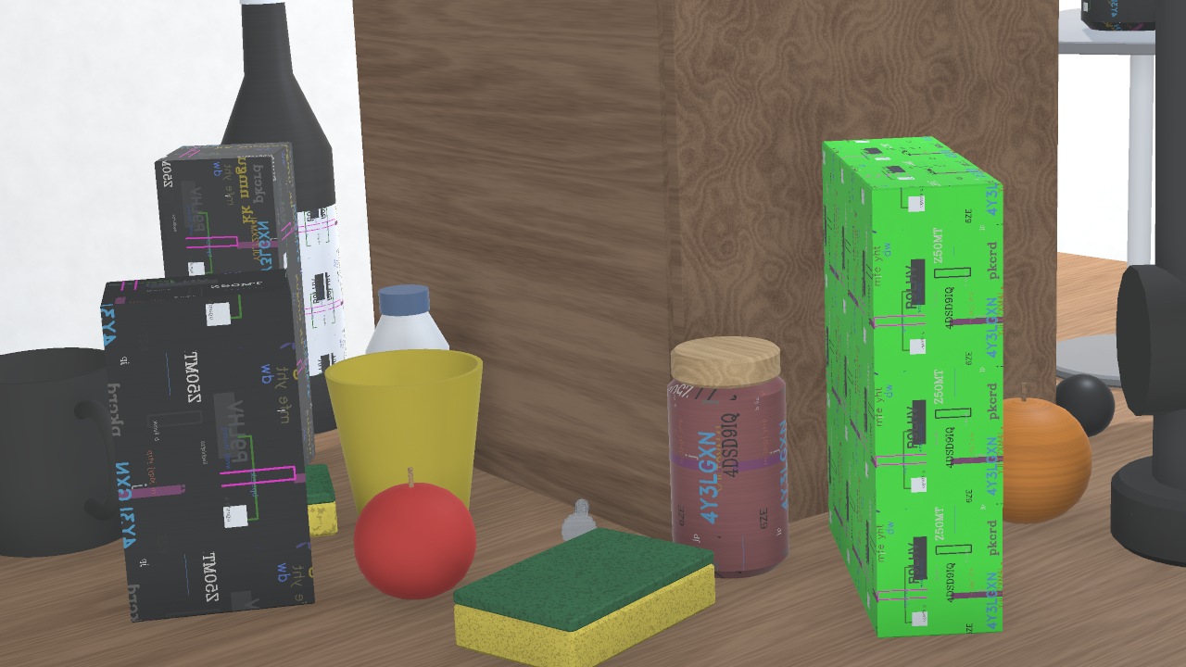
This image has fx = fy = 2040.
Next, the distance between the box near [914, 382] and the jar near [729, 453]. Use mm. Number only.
130
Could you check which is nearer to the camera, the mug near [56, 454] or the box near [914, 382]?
box
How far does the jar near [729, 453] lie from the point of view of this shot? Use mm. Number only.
1028
